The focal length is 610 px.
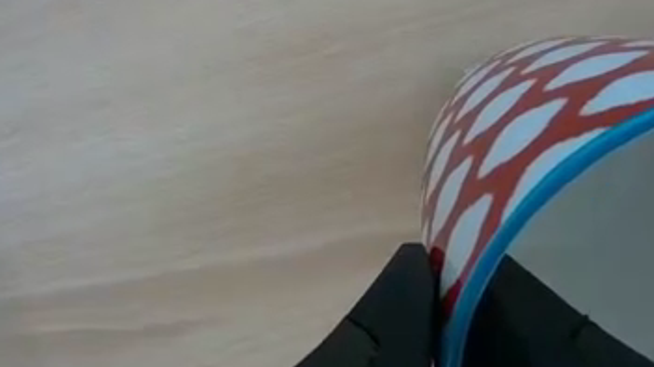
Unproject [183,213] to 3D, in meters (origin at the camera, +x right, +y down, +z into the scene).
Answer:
(-0.046, 0.009, 0.200)

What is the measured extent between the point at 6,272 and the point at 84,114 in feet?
0.19

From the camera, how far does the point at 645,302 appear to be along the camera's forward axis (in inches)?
4.85

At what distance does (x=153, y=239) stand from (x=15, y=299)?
0.05 metres

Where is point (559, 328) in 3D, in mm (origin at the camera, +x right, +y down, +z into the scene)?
(27, 17, 69)

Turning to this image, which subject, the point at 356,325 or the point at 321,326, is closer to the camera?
the point at 356,325

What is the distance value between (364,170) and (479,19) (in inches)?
2.49

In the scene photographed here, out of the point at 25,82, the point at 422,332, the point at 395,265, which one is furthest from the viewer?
the point at 25,82

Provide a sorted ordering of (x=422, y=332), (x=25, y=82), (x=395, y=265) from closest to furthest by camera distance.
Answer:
(x=422, y=332), (x=395, y=265), (x=25, y=82)

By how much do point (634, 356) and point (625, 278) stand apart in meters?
0.07

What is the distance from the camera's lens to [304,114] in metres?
0.20

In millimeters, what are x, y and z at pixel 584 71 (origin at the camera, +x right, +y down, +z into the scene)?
(44, -19, 100)

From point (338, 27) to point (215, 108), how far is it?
0.05 meters

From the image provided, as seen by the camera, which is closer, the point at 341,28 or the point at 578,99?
the point at 578,99

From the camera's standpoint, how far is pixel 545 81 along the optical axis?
0.355 feet

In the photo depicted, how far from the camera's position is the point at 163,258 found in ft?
0.66

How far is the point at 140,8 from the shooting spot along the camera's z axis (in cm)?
19.0

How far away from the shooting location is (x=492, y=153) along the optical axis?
0.317 feet

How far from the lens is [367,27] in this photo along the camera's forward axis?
7.61 inches

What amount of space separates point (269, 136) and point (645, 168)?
114 mm

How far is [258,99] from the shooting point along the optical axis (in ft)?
0.64

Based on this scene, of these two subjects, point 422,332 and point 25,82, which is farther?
point 25,82

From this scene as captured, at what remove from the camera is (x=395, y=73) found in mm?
196
